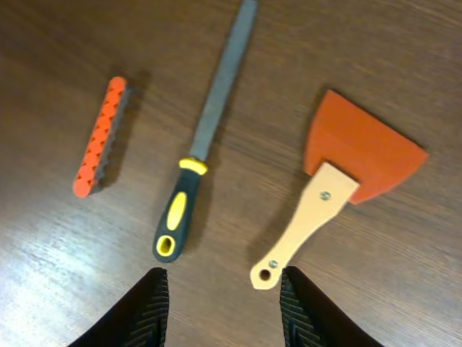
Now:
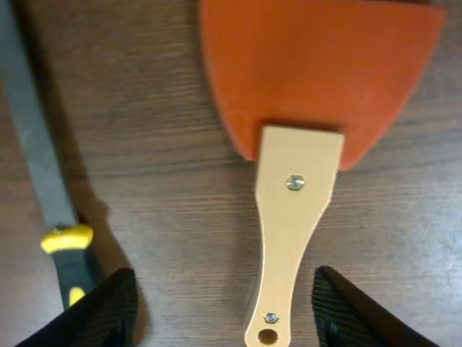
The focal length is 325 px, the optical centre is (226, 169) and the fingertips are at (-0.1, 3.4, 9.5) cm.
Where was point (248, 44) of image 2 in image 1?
[337, 123]
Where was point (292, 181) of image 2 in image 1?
[323, 194]
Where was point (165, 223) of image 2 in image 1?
[244, 187]
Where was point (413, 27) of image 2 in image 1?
[412, 154]
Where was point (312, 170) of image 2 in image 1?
[336, 193]
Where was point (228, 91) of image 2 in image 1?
[317, 138]
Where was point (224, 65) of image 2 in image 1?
[321, 126]
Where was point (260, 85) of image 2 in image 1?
[332, 143]
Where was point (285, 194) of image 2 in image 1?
[317, 199]
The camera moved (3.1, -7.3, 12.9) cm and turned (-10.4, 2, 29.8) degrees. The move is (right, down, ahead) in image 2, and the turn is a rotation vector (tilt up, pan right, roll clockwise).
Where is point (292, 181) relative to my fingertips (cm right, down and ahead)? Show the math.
Same point in image 1: (323, 194)
Lens distortion: small
Corrected for the turn = (323, 194) rotated by (10.4, -2, -29.8) degrees = (297, 88)
Disparity in y = 88 - 181 = -93 px
Pixels from centre = 88 - 169 = -81 px
Depth = (focal length * move down - pixels from centre * move ahead) / disparity = (325 * (-7.3) - (-81) * 12.9) / (-93) = (-2372.5 - (-1044.9)) / (-93) = -1327.6 / (-93) = 14.3 cm
Right of the camera = (x - centre x) * depth / focal length = (292 - 226) * 14.3 / 325 = 2.9 cm
Down from the camera = (y - centre y) * depth / focal length = (181 - 169) * 14.3 / 325 = 0.5 cm
Offset = (right, down, depth) - fingertips = (2.9, 0.5, 14.3) - (-0.1, 3.4, 9.5) = (3.0, -2.9, 4.8) cm
Between the fingers? no
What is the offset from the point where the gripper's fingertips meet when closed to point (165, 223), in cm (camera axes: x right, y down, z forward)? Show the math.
Same point in image 1: (244, 187)
Lens distortion: small
Corrected for the turn = (244, 187) rotated by (10.4, -2, -29.8) degrees = (225, 122)
Disparity in y = 122 - 223 = -101 px
Pixels from centre = 122 - 169 = -47 px
Depth = (focal length * move down - pixels from centre * move ahead) / disparity = (325 * (-7.3) - (-47) * 12.9) / (-101) = (-2372.5 - (-606.3)) / (-101) = -1766.2 / (-101) = 17.5 cm
Right of the camera = (x - centre x) * depth / focal length = (165 - 226) * 17.5 / 325 = -3.3 cm
Down from the camera = (y - centre y) * depth / focal length = (223 - 169) * 17.5 / 325 = 2.9 cm
Offset = (right, down, depth) - fingertips = (-3.3, 2.9, 17.5) - (-0.1, 3.4, 9.5) = (-3.2, -0.5, 8.0) cm
Between the fingers? no
